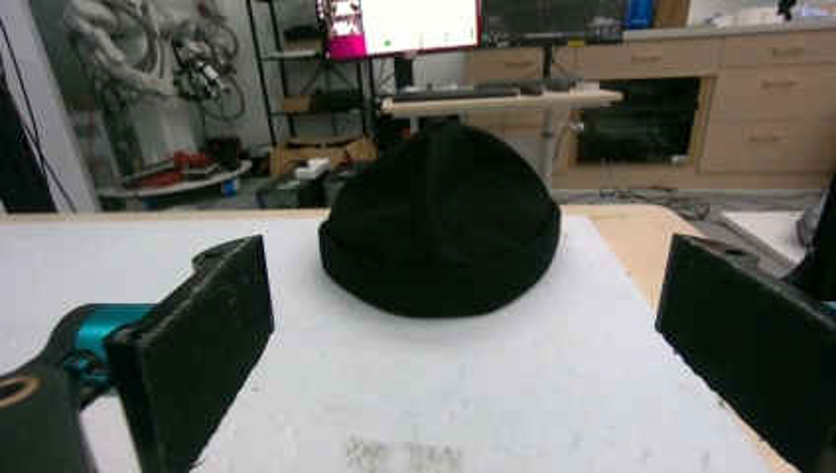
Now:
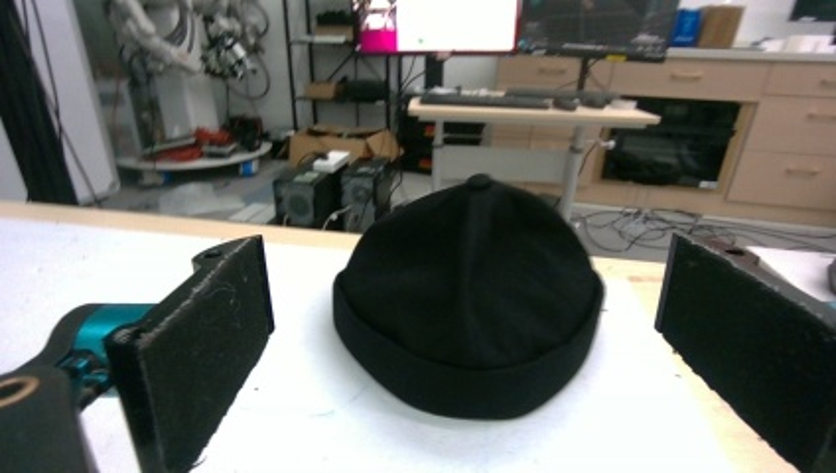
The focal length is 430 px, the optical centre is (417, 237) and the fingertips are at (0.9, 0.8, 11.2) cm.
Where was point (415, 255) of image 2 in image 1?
[388, 194]
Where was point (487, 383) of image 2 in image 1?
[457, 280]
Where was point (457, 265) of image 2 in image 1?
[424, 190]
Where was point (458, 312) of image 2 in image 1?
[426, 225]
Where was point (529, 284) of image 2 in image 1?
[491, 206]
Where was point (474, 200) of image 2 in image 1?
[434, 136]
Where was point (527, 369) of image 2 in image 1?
[490, 267]
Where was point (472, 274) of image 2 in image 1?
[437, 195]
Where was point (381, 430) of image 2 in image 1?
[369, 333]
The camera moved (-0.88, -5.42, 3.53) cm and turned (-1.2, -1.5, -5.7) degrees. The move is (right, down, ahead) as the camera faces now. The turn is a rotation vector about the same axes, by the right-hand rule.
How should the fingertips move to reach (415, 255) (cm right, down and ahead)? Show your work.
In image 1: (388, 194)
Lens distortion: small
Corrected for the turn = (388, 194) rotated by (1.2, 1.5, 5.7) degrees = (404, 183)
Parallax in y = 183 - 255 = -72 px
Pixels from centre = 183 - 237 = -54 px
Depth = (focal length * move down - pixels from centre * move ahead) / parallax = (430 * (-5.42) - (-54) * 3.53) / (-72) = (-2330.6 - (-190.62)) / (-72) = -2139.98 / (-72) = 29.7 cm
Right of the camera = (x - centre x) * depth / focal length = (415 - 417) * 29.7 / 430 = -0.1 cm
Down from the camera = (y - centre y) * depth / focal length = (255 - 237) * 29.7 / 430 = 1.2 cm
From the fingertips = (right, down, depth) - fingertips = (-0.1, 1.2, 29.7) - (0.9, 0.8, 11.2) = (-1.0, 0.4, 18.5) cm
Is that point where the fingertips would close? no
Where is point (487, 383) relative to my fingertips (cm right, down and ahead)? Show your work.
In image 1: (457, 280)
Lens distortion: small
Corrected for the turn = (457, 280) rotated by (1.2, 1.5, 5.7) degrees = (464, 275)
Parallax in y = 275 - 383 = -108 px
Pixels from centre = 275 - 237 = 38 px
Depth = (focal length * move down - pixels from centre * move ahead) / parallax = (430 * (-5.42) - 38 * 3.53) / (-108) = (-2330.6 - 134.14) / (-108) = -2464.74 / (-108) = 22.8 cm
Right of the camera = (x - centre x) * depth / focal length = (487 - 417) * 22.8 / 430 = 3.7 cm
Down from the camera = (y - centre y) * depth / focal length = (383 - 237) * 22.8 / 430 = 7.7 cm
From the fingertips = (right, down, depth) - fingertips = (3.7, 7.7, 22.8) - (0.9, 0.8, 11.2) = (2.8, 6.9, 11.6) cm
Is that point where the fingertips would close? no
